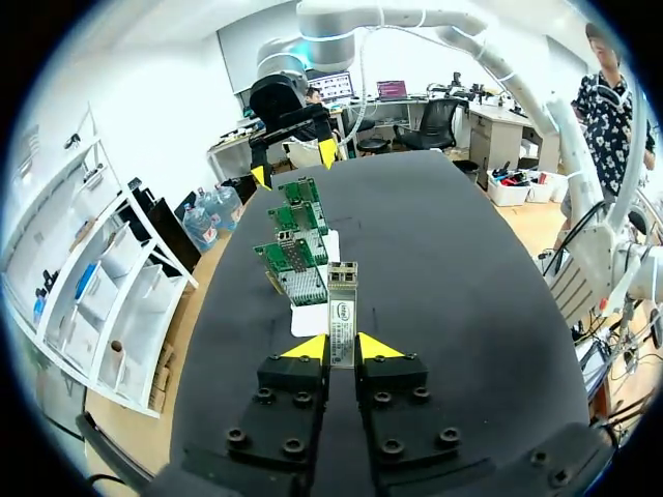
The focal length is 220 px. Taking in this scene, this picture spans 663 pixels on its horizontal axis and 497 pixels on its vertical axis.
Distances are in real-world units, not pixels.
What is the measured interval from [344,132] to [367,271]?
2.258 meters

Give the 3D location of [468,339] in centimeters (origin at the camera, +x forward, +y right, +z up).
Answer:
(25.3, 17.9, -12.1)

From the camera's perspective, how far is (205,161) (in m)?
2.233

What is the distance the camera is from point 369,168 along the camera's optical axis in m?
0.667

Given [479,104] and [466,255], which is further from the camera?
[479,104]

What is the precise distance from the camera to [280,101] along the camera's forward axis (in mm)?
253

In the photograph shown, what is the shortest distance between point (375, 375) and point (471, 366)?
24.9 centimetres

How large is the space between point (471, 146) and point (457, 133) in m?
0.745

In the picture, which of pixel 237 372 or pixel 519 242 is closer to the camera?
pixel 237 372

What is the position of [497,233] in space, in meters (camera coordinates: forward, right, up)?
(0.372, 0.328, 0.042)

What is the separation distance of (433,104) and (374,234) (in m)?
1.702

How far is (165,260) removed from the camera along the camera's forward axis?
4.196ft

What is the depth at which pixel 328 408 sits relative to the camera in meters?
0.228

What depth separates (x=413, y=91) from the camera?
2213 millimetres

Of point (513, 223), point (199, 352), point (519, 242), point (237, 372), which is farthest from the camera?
point (513, 223)

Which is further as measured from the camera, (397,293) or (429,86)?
(429,86)

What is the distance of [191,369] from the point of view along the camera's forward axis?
0.933 feet

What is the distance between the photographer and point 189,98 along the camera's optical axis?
169.4 centimetres

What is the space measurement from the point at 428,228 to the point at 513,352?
292 mm

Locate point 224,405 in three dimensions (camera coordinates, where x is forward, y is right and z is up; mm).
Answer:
(237, -180, -233)

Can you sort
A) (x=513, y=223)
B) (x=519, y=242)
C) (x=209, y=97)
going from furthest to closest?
1. (x=209, y=97)
2. (x=513, y=223)
3. (x=519, y=242)

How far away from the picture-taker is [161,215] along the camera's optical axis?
4.367ft

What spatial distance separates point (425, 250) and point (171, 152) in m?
2.631
